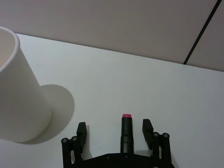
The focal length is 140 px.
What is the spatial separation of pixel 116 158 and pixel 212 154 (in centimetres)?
13.3

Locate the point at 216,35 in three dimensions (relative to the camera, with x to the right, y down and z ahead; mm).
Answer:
(151, -70, 196)

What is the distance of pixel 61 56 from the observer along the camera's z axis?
11.76 inches

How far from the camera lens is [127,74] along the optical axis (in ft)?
0.839

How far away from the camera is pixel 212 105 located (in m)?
0.206

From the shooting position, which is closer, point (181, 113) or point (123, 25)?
point (181, 113)

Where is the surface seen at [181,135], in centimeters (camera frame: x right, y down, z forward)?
(9.4, 6.9, 18.3)

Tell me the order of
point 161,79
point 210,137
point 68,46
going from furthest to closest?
point 68,46 → point 161,79 → point 210,137

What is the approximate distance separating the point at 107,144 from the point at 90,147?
0.023 meters

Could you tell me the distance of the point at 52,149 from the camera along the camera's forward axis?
0.185 meters

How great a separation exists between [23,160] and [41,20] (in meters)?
0.259

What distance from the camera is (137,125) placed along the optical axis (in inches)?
7.75

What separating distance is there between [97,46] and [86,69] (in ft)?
0.195

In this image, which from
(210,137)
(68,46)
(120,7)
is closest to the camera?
(210,137)

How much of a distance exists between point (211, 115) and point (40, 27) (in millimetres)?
364

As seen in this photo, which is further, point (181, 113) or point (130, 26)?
point (130, 26)

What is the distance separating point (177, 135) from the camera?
0.183m

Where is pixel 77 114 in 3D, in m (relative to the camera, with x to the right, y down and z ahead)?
(-0.053, 0.048, 0.215)

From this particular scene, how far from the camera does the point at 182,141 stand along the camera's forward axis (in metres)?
0.178

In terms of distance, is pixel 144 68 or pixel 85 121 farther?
pixel 144 68

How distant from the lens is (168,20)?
0.202 meters

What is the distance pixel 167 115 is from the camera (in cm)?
20.2

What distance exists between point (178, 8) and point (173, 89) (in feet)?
0.395
